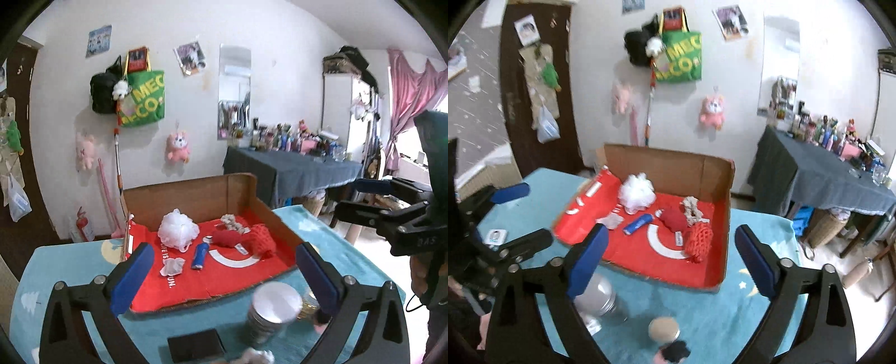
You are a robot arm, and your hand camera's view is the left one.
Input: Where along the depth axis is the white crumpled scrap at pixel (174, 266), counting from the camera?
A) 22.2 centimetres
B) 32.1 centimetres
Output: B
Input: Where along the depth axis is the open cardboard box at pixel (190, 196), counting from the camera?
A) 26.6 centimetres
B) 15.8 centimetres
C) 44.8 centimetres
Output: C
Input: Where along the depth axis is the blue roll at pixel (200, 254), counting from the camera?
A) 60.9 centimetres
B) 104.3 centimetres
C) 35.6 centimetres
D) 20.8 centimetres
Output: C
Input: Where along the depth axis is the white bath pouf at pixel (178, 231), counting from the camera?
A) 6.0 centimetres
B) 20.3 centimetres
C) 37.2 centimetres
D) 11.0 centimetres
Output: C
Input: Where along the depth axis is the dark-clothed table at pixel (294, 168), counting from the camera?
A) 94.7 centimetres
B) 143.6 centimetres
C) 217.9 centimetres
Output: A
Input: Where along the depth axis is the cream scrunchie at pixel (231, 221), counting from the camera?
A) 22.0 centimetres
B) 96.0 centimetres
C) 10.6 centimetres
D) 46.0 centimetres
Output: D
